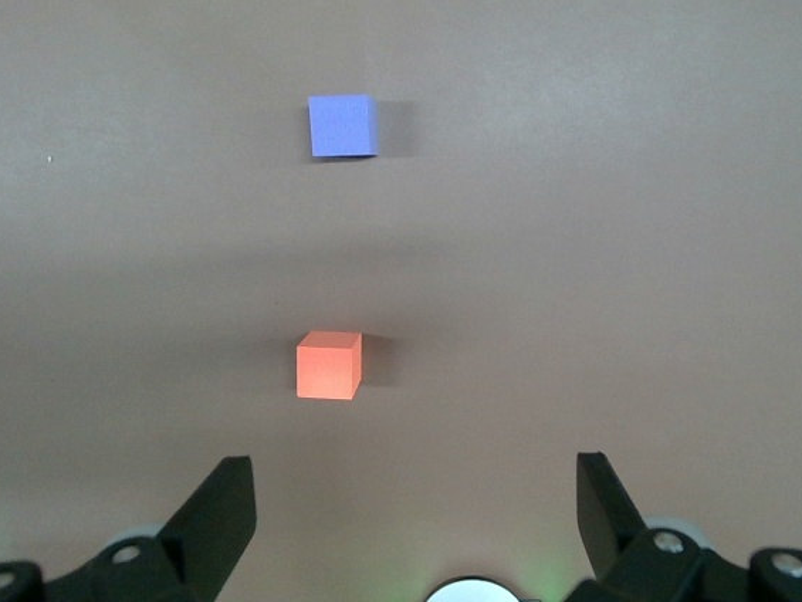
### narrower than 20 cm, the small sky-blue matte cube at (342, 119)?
yes

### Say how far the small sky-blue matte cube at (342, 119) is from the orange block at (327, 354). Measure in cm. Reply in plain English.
Around 25.0 cm.

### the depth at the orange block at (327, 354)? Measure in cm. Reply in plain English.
It's roughly 60.2 cm from the lens.

